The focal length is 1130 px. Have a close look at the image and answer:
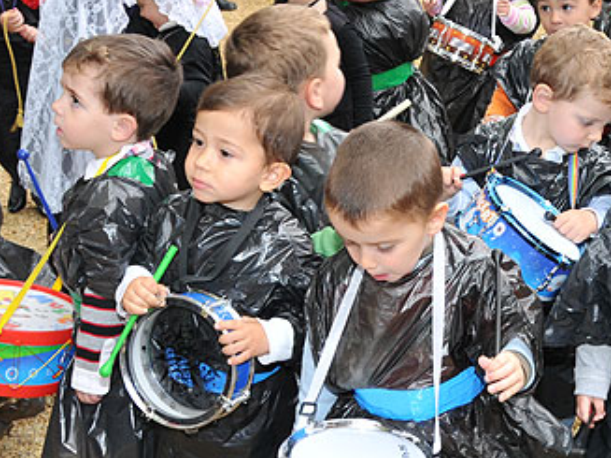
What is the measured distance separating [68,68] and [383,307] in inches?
46.3

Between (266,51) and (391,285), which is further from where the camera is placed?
(266,51)

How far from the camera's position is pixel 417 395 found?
8.27 ft

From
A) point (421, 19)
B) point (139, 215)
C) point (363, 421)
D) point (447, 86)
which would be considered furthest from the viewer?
point (447, 86)

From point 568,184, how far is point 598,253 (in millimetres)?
566

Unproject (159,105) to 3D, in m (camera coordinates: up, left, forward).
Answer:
(0.34, 0.41, 3.16)

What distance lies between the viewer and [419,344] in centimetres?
250

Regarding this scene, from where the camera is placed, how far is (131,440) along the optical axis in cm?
301

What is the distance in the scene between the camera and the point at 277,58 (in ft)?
11.3

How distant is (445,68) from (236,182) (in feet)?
11.7

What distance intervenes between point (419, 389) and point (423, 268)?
0.90 ft

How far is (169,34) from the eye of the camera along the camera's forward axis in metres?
4.37

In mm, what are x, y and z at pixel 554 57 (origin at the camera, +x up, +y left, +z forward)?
(491, -710, 3212)

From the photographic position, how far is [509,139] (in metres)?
3.40

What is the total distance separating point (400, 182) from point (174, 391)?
30.6 inches

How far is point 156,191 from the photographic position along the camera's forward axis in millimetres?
2988

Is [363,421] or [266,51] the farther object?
[266,51]

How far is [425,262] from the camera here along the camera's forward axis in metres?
2.49

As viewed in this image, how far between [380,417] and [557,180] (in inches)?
42.6

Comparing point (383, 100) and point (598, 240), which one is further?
point (383, 100)

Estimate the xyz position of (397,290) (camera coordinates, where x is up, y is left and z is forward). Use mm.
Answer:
(-137, -203, 2494)

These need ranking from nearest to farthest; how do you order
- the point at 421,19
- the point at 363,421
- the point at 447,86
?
the point at 363,421 → the point at 421,19 → the point at 447,86

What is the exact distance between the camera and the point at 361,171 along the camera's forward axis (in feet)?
7.72
